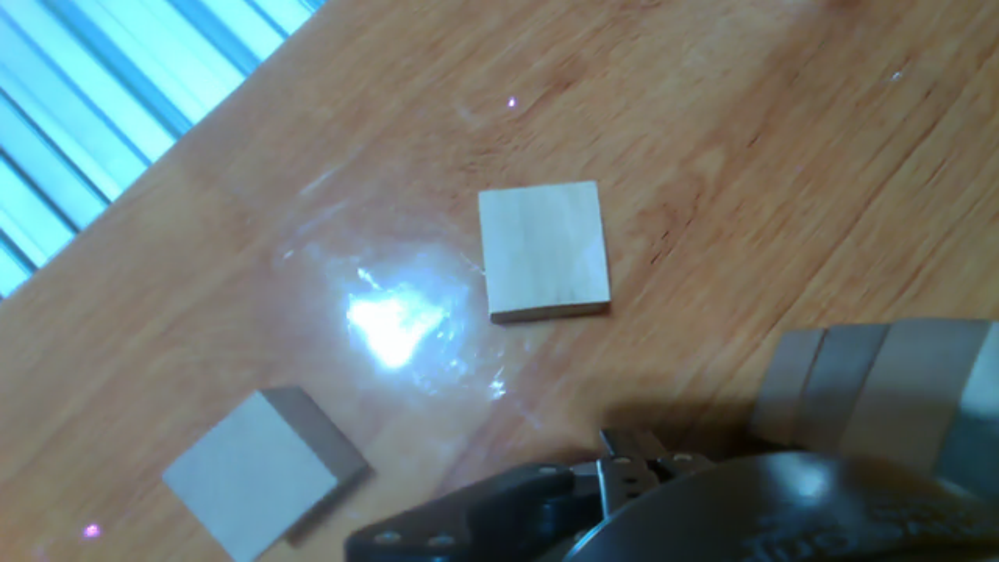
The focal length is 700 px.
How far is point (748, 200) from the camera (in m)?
0.335
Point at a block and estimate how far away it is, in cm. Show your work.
Location: (542, 227)
Edges: (485, 257), (603, 246)
Apparent size = sqrt((603 - 485)^2 + (257 - 246)^2) = 119 px
True size ≈ 4.8 cm
Distance = focal length * true size / apparent size = 700 * 4.8 / 119 = 28.2 cm
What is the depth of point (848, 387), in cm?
24.4
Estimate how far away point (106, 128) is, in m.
0.339
